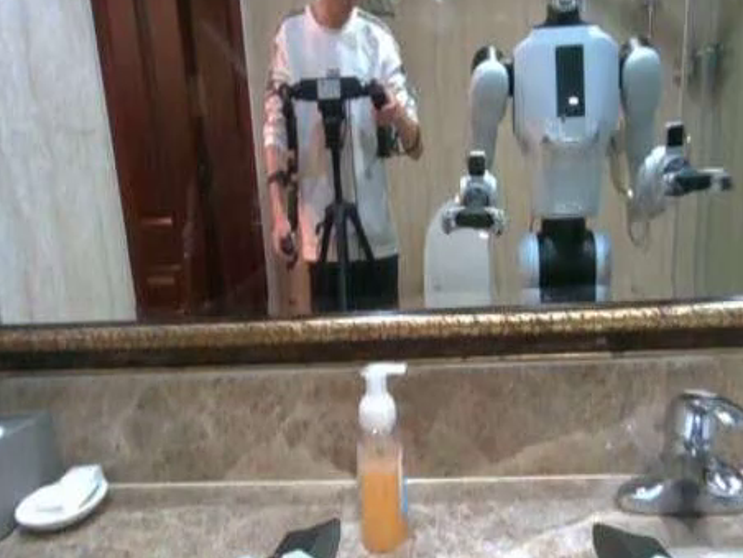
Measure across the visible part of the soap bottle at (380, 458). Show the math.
Actual size: about 4.5 cm
Edges: (357, 458), (401, 458)
Size in the image = 401 - 357 = 44 px
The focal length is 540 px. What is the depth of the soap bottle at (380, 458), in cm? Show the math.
Distance from the camera = focal length * actual size / size in the image = 540 * 4.5 / 44 = 55.2 cm
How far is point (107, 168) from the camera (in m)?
1.118
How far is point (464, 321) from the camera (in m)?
0.622
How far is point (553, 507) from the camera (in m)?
0.593
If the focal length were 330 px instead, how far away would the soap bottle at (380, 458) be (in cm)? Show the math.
Distance from the camera = focal length * actual size / size in the image = 330 * 4.5 / 44 = 33.8 cm
